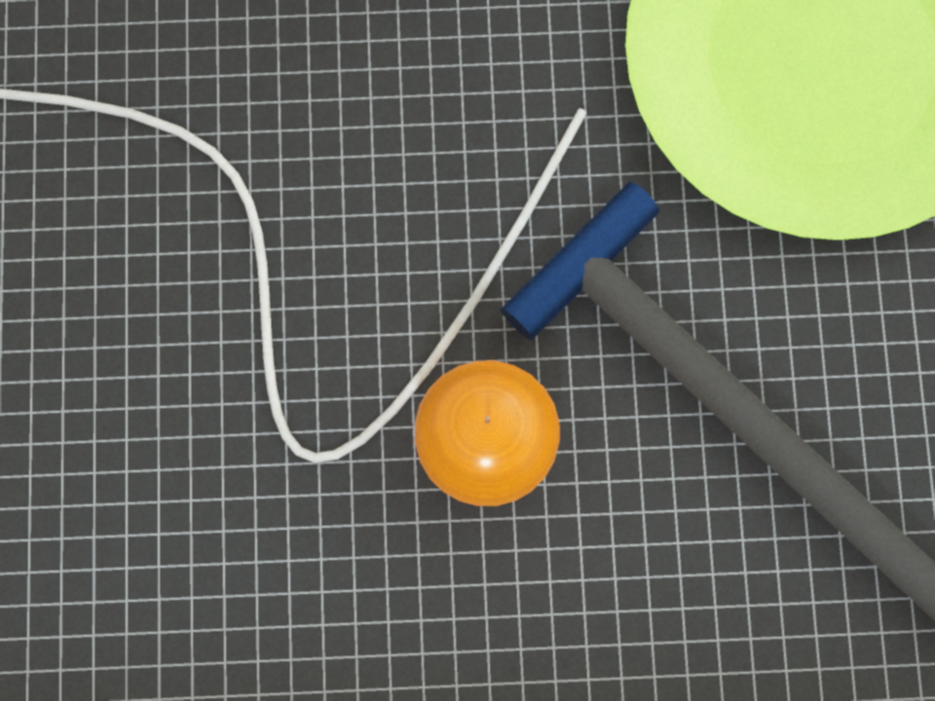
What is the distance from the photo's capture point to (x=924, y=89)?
1.013 meters

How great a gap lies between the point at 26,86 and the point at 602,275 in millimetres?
378

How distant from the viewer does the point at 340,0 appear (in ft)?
3.386

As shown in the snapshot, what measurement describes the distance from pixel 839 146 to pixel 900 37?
8.3 cm

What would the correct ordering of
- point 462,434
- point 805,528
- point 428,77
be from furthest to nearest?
point 428,77 → point 805,528 → point 462,434

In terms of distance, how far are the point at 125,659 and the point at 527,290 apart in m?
0.317

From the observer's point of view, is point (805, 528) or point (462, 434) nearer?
point (462, 434)

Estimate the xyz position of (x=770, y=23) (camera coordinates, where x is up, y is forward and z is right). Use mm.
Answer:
(204, 1023, 189)

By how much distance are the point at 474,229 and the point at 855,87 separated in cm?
25.2

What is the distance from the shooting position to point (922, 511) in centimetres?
96.0

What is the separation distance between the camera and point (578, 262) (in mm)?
967

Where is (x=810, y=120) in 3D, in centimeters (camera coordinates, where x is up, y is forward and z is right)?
(14.2, 100.9, 21.2)

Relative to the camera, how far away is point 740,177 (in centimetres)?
99.1

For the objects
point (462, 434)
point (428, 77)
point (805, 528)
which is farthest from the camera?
point (428, 77)

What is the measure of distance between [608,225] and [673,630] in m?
0.240

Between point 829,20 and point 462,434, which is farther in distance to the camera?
point 829,20

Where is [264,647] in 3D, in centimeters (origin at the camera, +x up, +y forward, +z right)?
(-17.2, 94.5, -11.7)

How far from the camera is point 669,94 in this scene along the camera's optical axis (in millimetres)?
1003

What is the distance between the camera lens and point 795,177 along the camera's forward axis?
996 millimetres

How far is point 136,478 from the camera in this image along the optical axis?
3.172 feet

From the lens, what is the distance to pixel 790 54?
40.09 inches

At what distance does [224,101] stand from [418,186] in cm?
13.3
